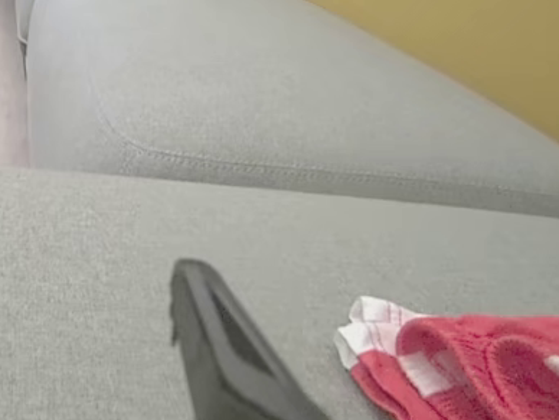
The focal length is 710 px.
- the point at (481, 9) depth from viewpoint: 1164 millimetres
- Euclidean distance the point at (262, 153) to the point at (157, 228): 297 millimetres
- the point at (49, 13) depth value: 1251 millimetres
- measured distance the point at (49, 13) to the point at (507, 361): 1150 millimetres
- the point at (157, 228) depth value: 397 millimetres
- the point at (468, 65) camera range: 1173 millimetres
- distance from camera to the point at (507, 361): 298 millimetres
